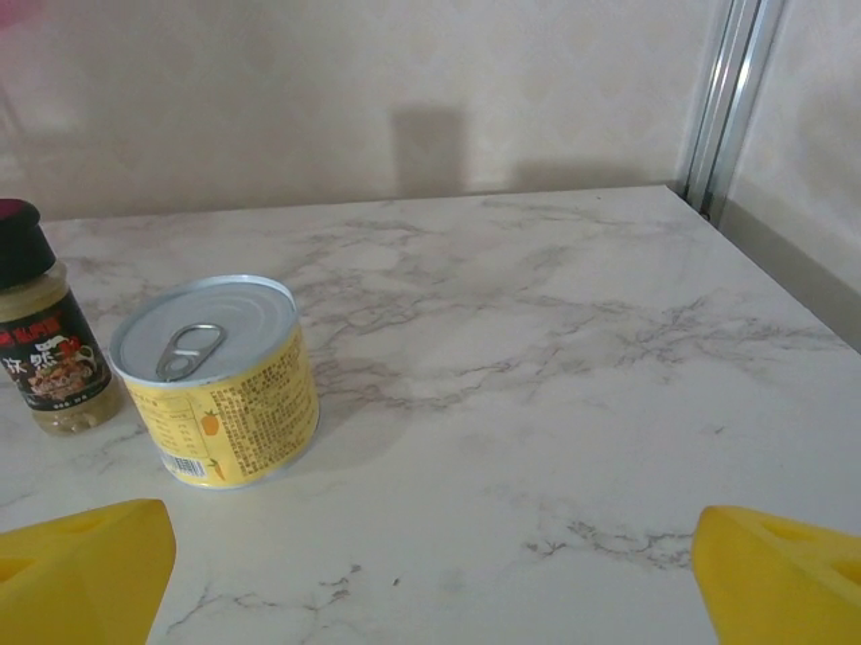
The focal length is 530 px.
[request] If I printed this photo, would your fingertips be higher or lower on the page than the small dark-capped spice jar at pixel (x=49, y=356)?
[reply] Lower.
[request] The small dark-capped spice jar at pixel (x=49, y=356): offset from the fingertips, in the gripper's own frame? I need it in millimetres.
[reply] Left 170 millimetres; down 37 millimetres; forward 133 millimetres.
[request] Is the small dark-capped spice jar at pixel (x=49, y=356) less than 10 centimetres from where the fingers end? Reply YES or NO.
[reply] NO.
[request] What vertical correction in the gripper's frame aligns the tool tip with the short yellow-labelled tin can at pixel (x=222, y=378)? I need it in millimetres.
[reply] Down 26 millimetres.
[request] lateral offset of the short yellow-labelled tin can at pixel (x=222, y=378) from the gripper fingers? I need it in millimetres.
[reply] Left 78 millimetres.
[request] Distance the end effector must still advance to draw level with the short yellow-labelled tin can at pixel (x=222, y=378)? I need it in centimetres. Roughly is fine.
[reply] Approx. 10 centimetres.
